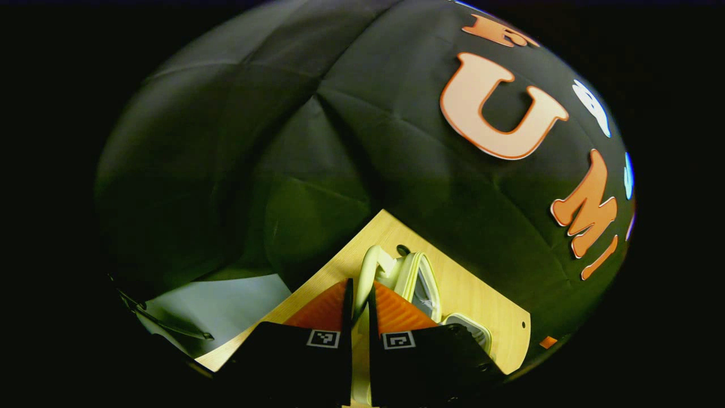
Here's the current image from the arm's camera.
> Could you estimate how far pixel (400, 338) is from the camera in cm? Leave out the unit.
5.9
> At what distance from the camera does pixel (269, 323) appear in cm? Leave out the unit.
6.3
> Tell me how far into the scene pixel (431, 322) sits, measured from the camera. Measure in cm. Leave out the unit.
7.5
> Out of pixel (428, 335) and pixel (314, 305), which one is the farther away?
pixel (314, 305)
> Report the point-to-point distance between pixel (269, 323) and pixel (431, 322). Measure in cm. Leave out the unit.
8.4
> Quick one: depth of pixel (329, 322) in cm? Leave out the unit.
7.8
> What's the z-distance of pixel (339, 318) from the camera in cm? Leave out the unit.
8.3
